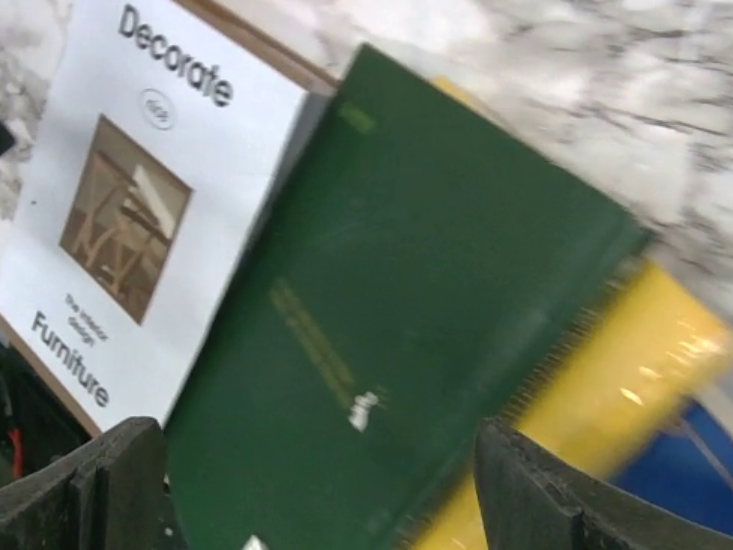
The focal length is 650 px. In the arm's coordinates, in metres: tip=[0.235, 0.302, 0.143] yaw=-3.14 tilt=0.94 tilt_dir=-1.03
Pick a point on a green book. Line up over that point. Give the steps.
Green book: pixel (439, 254)
Spot straight below the gripper: (438, 392)
Offset right in the image: about -0.006 m
Offset up in the image: about 0.042 m
Image right, in the arm's axes = (cos(yaw), sin(yaw)) = (cos(-3.14), sin(-3.14)) = (-1.000, -0.002)
Image up, in the arm's axes = (-sin(yaw), cos(yaw)) = (0.002, -1.000)
Move = offset right * image right + offset up * image up = -0.006 * (-1.000, -0.002) + 0.042 * (0.002, -1.000) = (0.006, -0.042) m
New position = tip + move = (0.235, 0.302) + (0.006, -0.042) = (0.241, 0.260) m
Length of the move = sqrt(0.006^2 + (-0.042)^2) = 0.042 m
Lined up already (within 0.02 m)? 0.042 >= 0.02, so no
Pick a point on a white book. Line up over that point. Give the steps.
White book: pixel (182, 111)
Spot straight below the gripper: (438, 392)
Offset right in the image: about -0.135 m
Offset up in the image: about 0.108 m
Image right, in the arm's axes = (cos(yaw), sin(yaw)) = (cos(-3.14), sin(-3.14)) = (-1.000, -0.002)
Image up, in the arm's axes = (-sin(yaw), cos(yaw)) = (0.002, -1.000)
Move = offset right * image right + offset up * image up = -0.135 * (-1.000, -0.002) + 0.108 * (0.002, -1.000) = (0.135, -0.108) m
New position = tip + move = (0.235, 0.302) + (0.135, -0.108) = (0.370, 0.194) m
Length of the move = sqrt(0.135^2 + (-0.108)^2) = 0.173 m
Lined up already (within 0.02 m)? 0.173 >= 0.02, so no
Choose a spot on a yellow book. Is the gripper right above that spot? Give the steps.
Yellow book: pixel (655, 352)
Spot straight below the gripper: (438, 392)
Offset right in the image: about 0.059 m
Offset up in the image: about 0.015 m
Image right, in the arm's axes = (cos(yaw), sin(yaw)) = (cos(-3.14), sin(-3.14)) = (-1.000, -0.002)
Image up, in the arm's axes = (-sin(yaw), cos(yaw)) = (0.002, -1.000)
Move = offset right * image right + offset up * image up = 0.059 * (-1.000, -0.002) + 0.015 * (0.002, -1.000) = (-0.059, -0.015) m
New position = tip + move = (0.235, 0.302) + (-0.059, -0.015) = (0.176, 0.287) m
Length of the move = sqrt((-0.059)^2 + (-0.015)^2) = 0.061 m
Lined up (within 0.02 m)? 0.061 >= 0.02, so no
